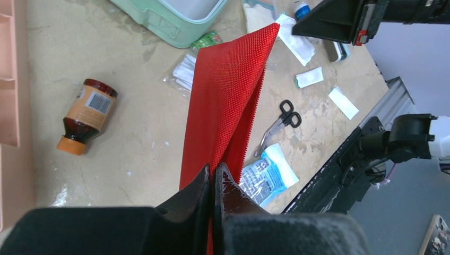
Estimate the physical length of the brown bottle from the picture. Report lengths in mm. Tell me briefly.
It comes to about 97 mm.
Which is farther away in this picture, the green packet or the brown bottle? Tell me briefly.
It would be the green packet.
